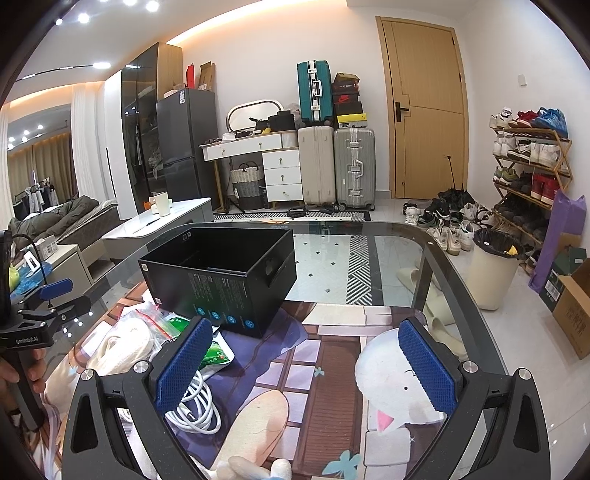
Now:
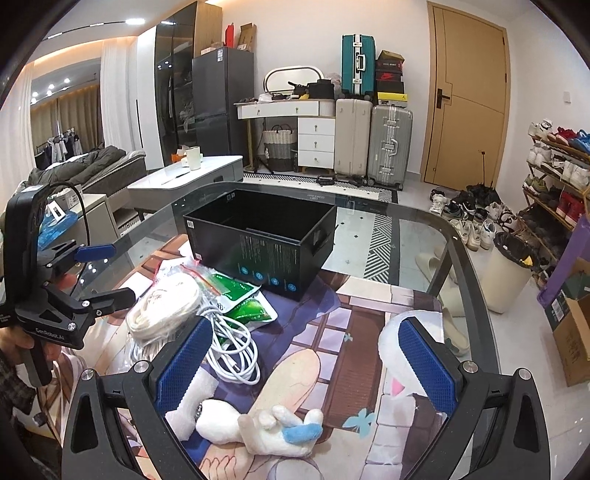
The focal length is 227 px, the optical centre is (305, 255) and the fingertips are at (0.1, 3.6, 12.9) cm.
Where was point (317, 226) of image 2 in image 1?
[268, 254]
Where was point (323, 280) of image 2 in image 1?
[286, 312]
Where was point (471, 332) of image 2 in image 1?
[464, 337]
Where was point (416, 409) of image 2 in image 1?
[411, 441]
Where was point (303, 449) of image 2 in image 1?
out of view
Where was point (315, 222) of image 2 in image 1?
[266, 250]
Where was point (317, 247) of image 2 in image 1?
[272, 277]
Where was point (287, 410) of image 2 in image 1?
[245, 462]
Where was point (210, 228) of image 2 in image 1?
[165, 270]
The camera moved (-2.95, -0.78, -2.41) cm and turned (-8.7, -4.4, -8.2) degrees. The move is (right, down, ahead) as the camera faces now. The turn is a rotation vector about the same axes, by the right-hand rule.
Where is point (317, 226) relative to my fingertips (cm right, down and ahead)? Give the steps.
Match in image 1: (268, 254)
Lens distortion: small
Corrected for the turn = (268, 254) rotated by (8.7, 4.4, 8.2) degrees = (288, 215)
Shift in x = 288 - 317 = -29 px
Pixels from centre = 288 - 305 = -17 px
Depth = (focal length * move right - pixels from centre * move ahead) / shift = (227 * (-2.95) - (-17) * (-2.41)) / (-29) = (-669.65 - 40.97) / (-29) = -710.62 / (-29) = 24.5 cm
Right of the camera = (x - centre x) * depth / focal length = (317 - 305) * 24.5 / 227 = 1.3 cm
Down from the camera = (y - centre y) * depth / focal length = (226 - 255) * 24.5 / 227 = -3.1 cm
Offset = (right, down, depth) - fingertips = (1.3, -3.1, 24.5) - (0.1, 3.6, 12.9) = (1.2, -6.7, 11.6) cm
Between the fingers? no
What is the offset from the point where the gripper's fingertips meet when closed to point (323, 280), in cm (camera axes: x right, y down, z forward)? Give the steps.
Match in image 1: (286, 312)
Lens distortion: small
Corrected for the turn = (286, 312) rotated by (8.7, 4.4, 8.2) degrees = (298, 274)
Shift in x = 298 - 323 = -25 px
Pixels from centre = 298 - 305 = -7 px
Depth = (focal length * move right - pixels from centre * move ahead) / shift = (227 * (-2.95) - (-7) * (-2.41)) / (-25) = (-669.65 - 16.87) / (-25) = -686.52 / (-25) = 27.5 cm
Right of the camera = (x - centre x) * depth / focal length = (323 - 305) * 27.5 / 227 = 2.2 cm
Down from the camera = (y - centre y) * depth / focal length = (280 - 255) * 27.5 / 227 = 3.0 cm
Offset = (right, down, depth) - fingertips = (2.2, 3.0, 27.5) - (0.1, 3.6, 12.9) = (2.1, -0.6, 14.6) cm
Between the fingers? no
